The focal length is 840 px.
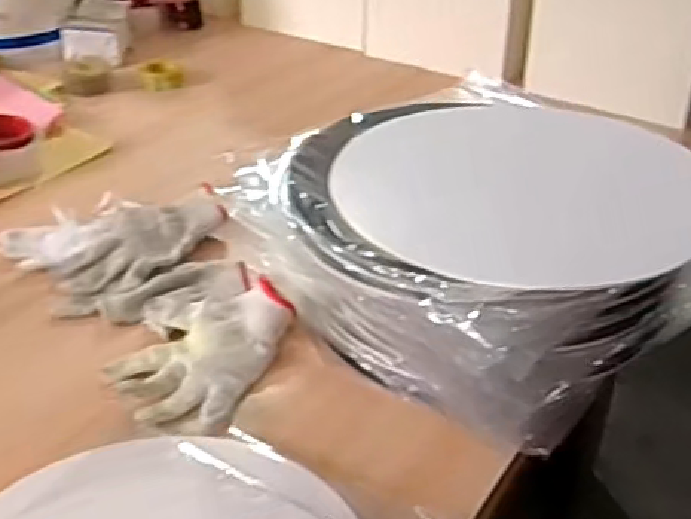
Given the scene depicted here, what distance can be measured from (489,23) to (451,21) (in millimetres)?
68

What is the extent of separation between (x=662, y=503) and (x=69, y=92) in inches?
58.17

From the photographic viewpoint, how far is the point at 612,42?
1216 millimetres

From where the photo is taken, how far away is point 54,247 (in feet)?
2.900

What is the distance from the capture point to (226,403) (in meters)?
0.681

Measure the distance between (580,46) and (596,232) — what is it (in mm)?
595

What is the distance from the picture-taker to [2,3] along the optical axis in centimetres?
126.7

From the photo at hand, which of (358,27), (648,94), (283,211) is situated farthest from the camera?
(358,27)

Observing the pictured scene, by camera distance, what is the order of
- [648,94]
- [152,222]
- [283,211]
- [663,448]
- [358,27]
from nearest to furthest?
[283,211]
[152,222]
[648,94]
[358,27]
[663,448]

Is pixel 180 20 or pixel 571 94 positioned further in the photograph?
pixel 180 20

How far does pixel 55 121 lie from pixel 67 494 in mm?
687

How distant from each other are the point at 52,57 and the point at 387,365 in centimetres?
86.2

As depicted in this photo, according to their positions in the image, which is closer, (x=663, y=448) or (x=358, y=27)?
(x=358, y=27)

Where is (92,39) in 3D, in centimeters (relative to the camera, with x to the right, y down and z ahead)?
(-38.3, -33.5, 130.4)

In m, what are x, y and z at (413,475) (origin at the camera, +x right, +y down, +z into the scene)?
(0.052, 0.164, 0.635)

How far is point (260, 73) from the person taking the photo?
1329mm

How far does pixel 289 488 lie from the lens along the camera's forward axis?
1.982 ft

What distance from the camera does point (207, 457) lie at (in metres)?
0.620

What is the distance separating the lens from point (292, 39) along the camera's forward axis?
148.2cm

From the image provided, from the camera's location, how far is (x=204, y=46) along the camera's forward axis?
1477mm

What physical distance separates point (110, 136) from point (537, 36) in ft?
2.132

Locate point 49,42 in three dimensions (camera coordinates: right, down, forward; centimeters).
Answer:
(-45.7, -33.6, 133.1)

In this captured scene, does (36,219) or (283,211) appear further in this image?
(36,219)
